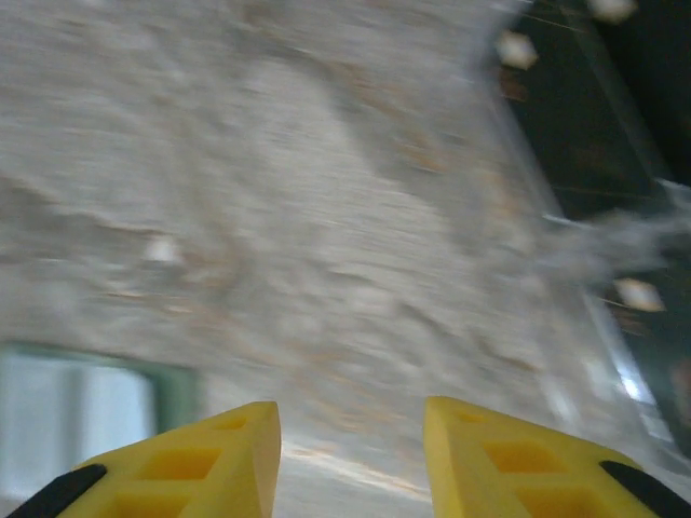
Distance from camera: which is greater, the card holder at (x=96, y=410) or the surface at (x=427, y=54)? The card holder at (x=96, y=410).
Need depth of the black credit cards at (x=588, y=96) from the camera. 15 cm.
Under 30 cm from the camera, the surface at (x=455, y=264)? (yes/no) Yes.
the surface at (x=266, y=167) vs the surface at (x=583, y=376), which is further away The surface at (x=266, y=167).
